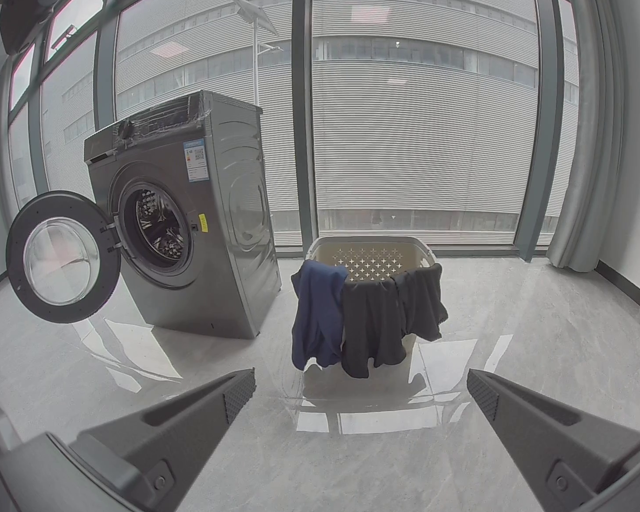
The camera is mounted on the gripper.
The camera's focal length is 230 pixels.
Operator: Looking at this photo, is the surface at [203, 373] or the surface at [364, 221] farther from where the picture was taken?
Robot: the surface at [364, 221]
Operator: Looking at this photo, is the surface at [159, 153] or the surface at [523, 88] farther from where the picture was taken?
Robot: the surface at [523, 88]
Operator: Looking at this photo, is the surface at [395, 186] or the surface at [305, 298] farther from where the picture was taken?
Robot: the surface at [395, 186]
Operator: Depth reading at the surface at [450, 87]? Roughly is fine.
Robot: 966mm
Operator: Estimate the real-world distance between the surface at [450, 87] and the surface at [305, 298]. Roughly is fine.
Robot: 1360mm
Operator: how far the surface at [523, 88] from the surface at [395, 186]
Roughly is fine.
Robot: 1086mm
